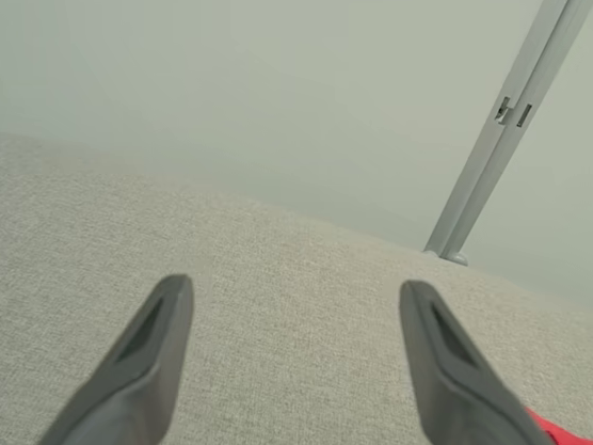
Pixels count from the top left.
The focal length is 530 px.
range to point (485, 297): 0.457 metres
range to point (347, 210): 0.824 metres
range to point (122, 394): 0.070 metres
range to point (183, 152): 0.793 metres
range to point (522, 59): 0.733 metres
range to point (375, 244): 0.486 metres
